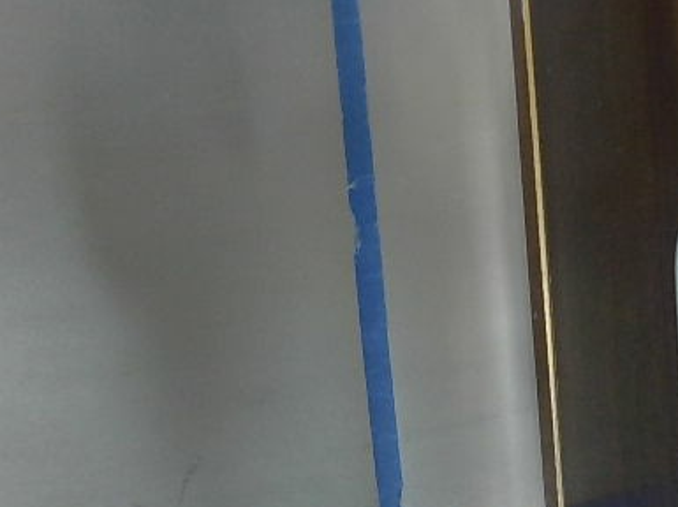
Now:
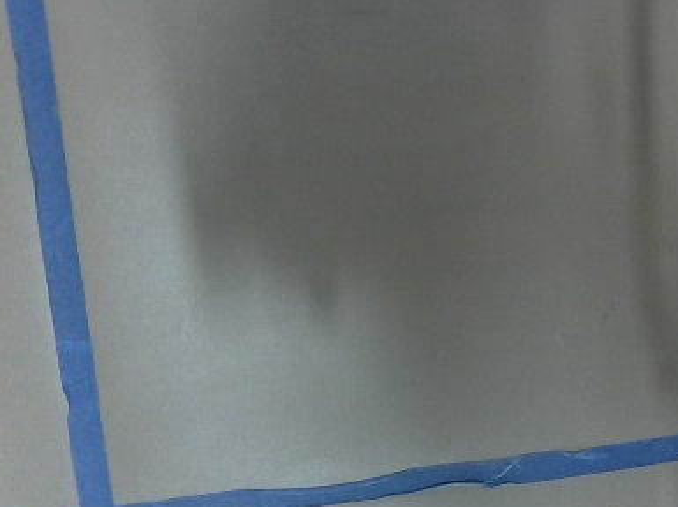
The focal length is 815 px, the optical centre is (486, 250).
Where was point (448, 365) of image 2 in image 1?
out of view
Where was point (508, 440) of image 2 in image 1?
out of view
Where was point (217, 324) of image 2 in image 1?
out of view
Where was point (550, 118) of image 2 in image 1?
[108, 287]
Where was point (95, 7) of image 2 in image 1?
out of view
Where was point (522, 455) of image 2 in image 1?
out of view
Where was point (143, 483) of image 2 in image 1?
out of view
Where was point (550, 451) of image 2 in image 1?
out of view
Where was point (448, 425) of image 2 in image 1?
out of view
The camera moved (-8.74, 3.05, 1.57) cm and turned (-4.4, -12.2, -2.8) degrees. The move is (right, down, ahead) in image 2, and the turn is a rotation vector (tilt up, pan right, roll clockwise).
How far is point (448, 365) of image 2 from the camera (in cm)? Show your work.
Match in image 1: out of view, so can't triangulate
Estimated depth: about 28.4 cm
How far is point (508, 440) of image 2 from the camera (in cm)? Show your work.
Match in image 1: out of view, so can't triangulate
Estimated depth: about 29.2 cm
